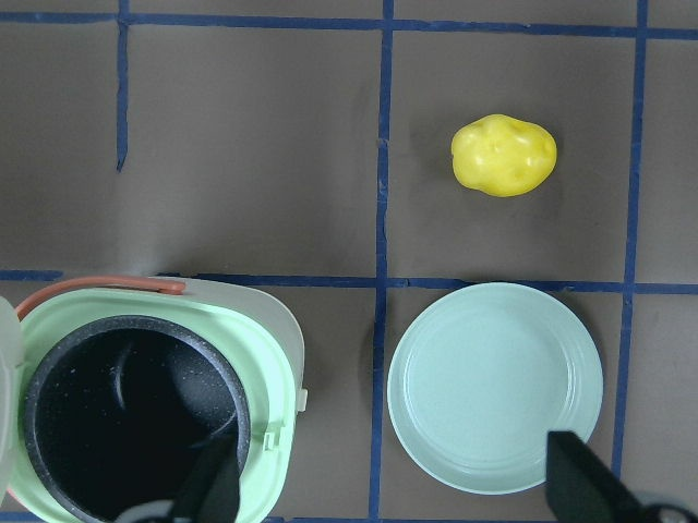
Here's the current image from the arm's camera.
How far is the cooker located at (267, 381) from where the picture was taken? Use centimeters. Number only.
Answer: 30.9
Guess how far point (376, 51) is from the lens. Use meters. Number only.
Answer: 0.468
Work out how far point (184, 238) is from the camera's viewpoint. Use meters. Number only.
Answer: 0.478
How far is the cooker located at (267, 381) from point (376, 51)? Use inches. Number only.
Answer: 12.6
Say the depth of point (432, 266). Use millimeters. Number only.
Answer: 482
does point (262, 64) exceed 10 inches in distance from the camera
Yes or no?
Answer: yes
